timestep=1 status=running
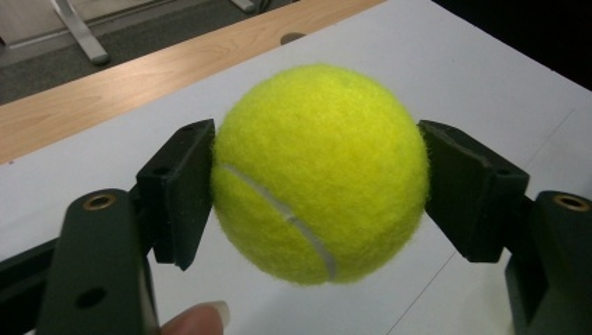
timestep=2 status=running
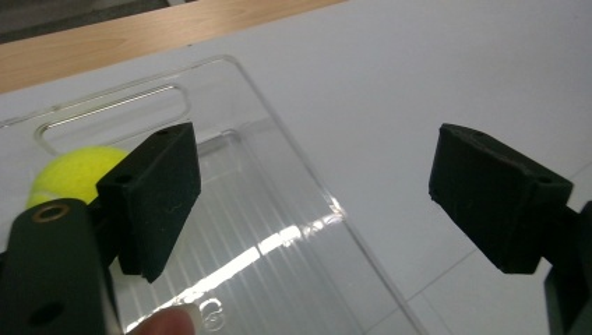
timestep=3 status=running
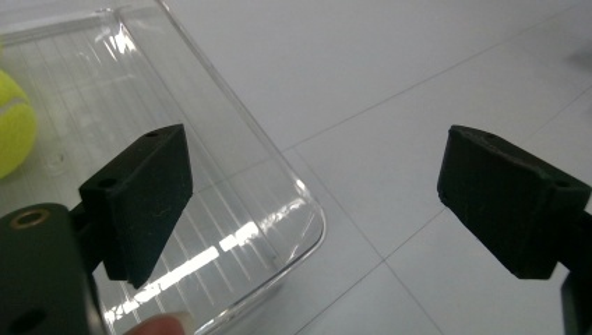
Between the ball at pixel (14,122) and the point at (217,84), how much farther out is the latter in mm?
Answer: 86 millimetres
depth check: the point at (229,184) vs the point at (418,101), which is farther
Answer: The point at (418,101)
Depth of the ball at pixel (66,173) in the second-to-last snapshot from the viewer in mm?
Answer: 153 millimetres
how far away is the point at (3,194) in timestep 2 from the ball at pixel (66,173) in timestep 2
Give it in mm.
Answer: 101 millimetres
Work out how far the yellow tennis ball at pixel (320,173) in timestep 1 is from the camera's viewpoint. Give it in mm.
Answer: 80 millimetres
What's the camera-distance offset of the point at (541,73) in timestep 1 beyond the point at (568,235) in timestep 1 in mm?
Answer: 357 millimetres
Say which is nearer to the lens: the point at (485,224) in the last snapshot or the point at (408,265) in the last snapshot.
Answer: The point at (485,224) in the last snapshot
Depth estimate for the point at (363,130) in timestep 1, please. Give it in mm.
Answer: 83 millimetres
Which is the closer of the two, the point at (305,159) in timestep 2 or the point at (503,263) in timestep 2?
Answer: The point at (503,263) in timestep 2
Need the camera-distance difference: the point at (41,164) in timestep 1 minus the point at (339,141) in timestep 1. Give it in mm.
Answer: 179 millimetres
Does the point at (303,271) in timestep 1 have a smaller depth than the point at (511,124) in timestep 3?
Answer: Yes
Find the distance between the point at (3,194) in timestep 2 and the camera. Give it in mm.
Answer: 207 millimetres
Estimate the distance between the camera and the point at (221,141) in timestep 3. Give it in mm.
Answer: 197 millimetres
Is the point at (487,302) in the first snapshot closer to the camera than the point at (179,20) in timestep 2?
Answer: Yes
